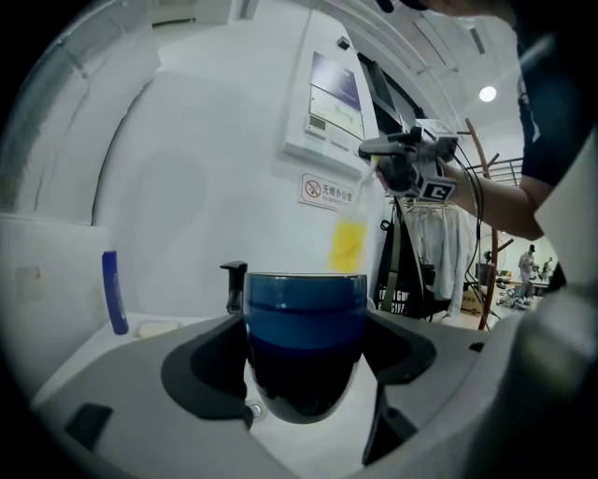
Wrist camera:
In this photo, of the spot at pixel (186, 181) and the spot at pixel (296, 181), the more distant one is the spot at pixel (296, 181).
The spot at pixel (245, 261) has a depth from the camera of 39.5 cm.
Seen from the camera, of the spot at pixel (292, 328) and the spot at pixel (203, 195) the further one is the spot at pixel (203, 195).
